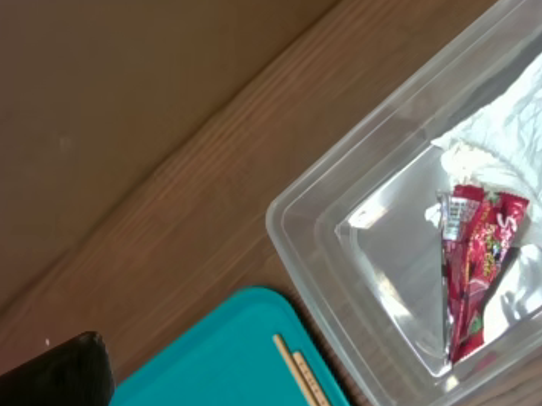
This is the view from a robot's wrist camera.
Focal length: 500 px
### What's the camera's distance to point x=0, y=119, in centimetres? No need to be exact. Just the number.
45

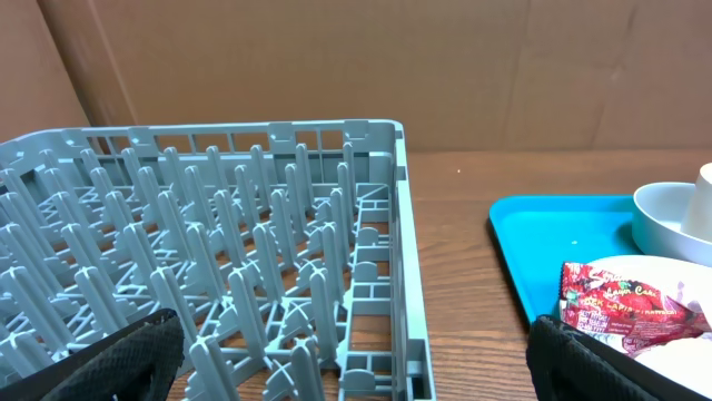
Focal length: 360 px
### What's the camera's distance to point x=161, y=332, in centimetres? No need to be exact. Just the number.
9

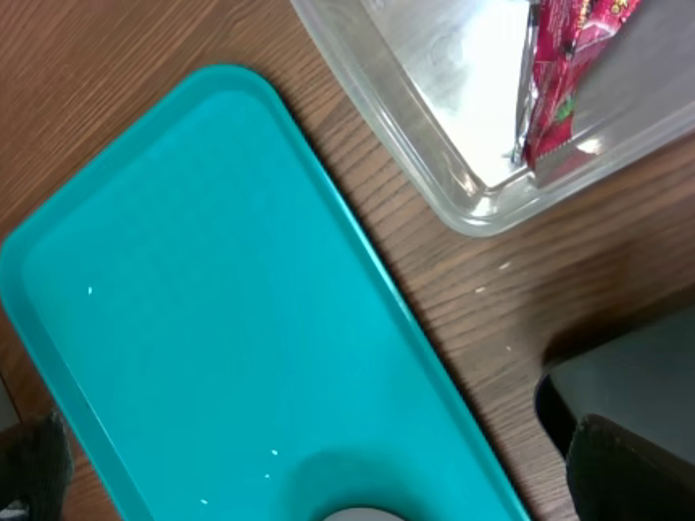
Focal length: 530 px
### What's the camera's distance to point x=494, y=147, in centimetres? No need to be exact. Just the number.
31

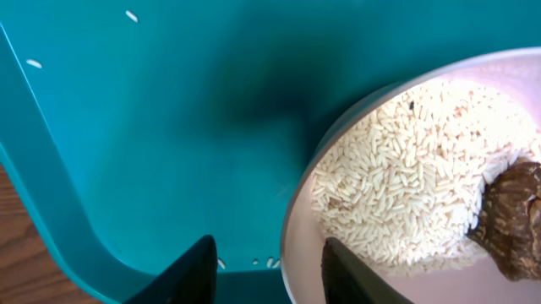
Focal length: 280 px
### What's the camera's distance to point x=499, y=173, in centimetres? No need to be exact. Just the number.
11

